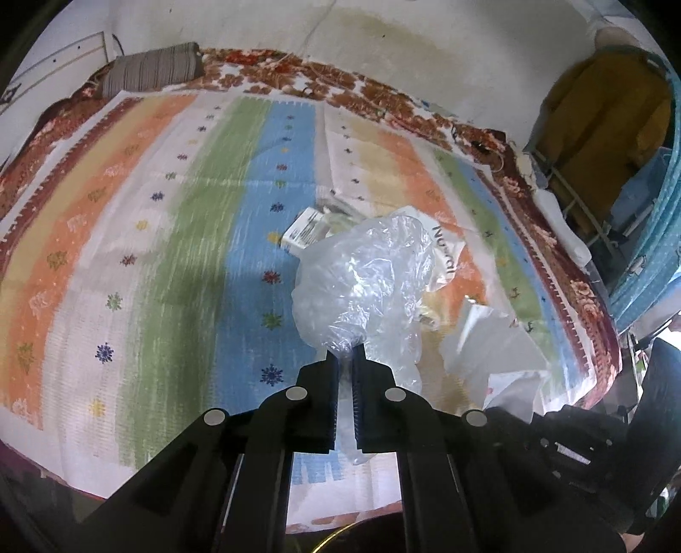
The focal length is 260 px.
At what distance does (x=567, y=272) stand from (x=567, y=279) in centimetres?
4.7

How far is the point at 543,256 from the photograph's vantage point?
0.66 meters

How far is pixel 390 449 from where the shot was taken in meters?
0.06

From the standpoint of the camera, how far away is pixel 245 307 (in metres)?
0.27

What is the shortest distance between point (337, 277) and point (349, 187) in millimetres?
394

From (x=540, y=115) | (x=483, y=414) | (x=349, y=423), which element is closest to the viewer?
(x=483, y=414)

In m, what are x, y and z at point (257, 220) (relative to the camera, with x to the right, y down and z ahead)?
(-0.122, -0.086, 0.345)

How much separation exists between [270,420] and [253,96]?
0.80 metres

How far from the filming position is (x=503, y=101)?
85.3cm

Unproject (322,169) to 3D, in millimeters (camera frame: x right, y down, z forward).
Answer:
(-42, -211, 463)

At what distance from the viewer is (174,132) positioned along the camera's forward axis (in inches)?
15.58

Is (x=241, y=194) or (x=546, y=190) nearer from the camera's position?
(x=241, y=194)

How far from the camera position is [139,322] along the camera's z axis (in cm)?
21.2

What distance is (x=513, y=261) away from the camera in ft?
1.79

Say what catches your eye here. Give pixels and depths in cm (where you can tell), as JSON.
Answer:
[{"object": "striped pillow", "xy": [153, 70]}, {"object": "clear plastic bag", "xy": [362, 281]}, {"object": "striped bedspread", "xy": [170, 238], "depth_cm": 27.9}]

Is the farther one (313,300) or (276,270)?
(276,270)

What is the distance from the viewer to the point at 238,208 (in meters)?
0.34

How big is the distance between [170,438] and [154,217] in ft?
0.92
